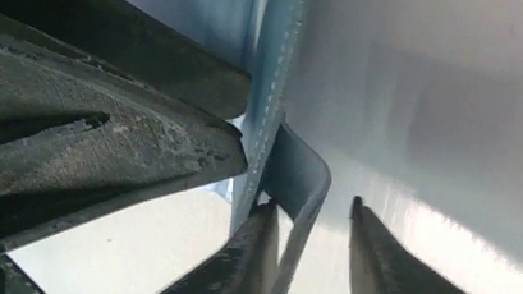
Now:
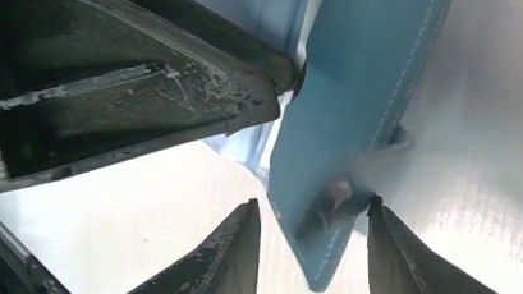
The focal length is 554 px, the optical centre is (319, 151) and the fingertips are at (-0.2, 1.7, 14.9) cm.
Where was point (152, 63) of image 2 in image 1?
[94, 117]
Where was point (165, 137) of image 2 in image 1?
[114, 199]
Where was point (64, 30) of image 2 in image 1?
out of view
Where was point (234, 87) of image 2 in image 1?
[194, 142]
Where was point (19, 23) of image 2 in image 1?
out of view
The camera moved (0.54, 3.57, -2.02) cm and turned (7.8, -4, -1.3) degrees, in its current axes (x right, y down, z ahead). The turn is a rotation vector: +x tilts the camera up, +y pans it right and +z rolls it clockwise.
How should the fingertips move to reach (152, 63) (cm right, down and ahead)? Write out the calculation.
Same point in image 1: (94, 117)
Lens distortion: small
Corrected for the turn = (94, 117) rotated by (-7.8, 4, 1.3) degrees = (138, 188)
Shift in y = 188 - 63 = 125 px
Pixels from centre = 188 - 151 = 37 px
Depth = (focal length · move down - pixels from centre · move ahead) / shift = (554 · 3.57 - 37 · (-2.02)) / 125 = (1977.78 - (-74.74)) / 125 = 2052.52 / 125 = 16.4 cm
Right of the camera = (x - centre x) · depth / focal length = (152 - 319) · 16.4 / 554 = -4.9 cm
Down from the camera = (y - centre y) · depth / focal length = (63 - 151) · 16.4 / 554 = -2.6 cm
From the fingertips = (right, down, depth) - fingertips = (-4.9, -2.6, 16.4) - (-0.2, 1.7, 14.9) = (-4.7, -4.3, 1.5) cm
Between the fingers? no
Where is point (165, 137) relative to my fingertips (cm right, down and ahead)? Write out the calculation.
Same point in image 1: (114, 199)
Lens distortion: small
Corrected for the turn = (114, 199) rotated by (-7.8, 4, 1.3) degrees = (151, 270)
Shift in y = 270 - 137 = 133 px
Pixels from centre = 270 - 151 = 119 px
Depth = (focal length · move down - pixels from centre · move ahead) / shift = (554 · 3.57 - 119 · (-2.02)) / 133 = (1977.78 - (-240.38)) / 133 = 2218.16 / 133 = 16.7 cm
Right of the camera = (x - centre x) · depth / focal length = (165 - 319) · 16.7 / 554 = -4.6 cm
Down from the camera = (y - centre y) · depth / focal length = (137 - 151) · 16.7 / 554 = -0.4 cm
From the fingertips = (right, down, depth) - fingertips = (-4.6, -0.4, 16.7) - (-0.2, 1.7, 14.9) = (-4.4, -2.1, 1.8) cm
Between the fingers? no
